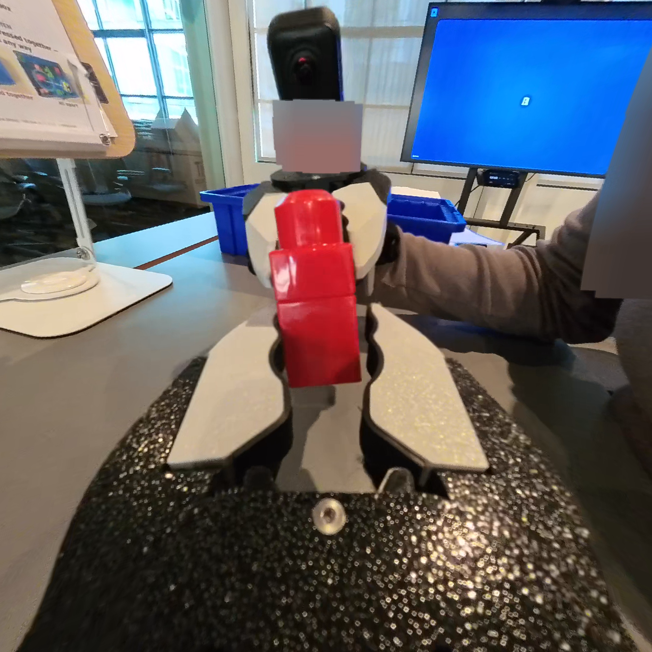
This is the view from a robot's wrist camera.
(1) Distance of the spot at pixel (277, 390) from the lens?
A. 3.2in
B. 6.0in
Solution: A.
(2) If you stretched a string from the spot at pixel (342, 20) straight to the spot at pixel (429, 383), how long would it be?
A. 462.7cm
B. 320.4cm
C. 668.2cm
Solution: A.
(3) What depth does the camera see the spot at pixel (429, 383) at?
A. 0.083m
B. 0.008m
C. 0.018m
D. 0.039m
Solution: A.
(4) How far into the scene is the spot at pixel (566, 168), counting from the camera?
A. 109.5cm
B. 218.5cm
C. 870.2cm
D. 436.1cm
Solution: B.
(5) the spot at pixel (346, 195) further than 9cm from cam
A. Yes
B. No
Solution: A.
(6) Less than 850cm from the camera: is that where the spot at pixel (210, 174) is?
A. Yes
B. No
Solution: A.
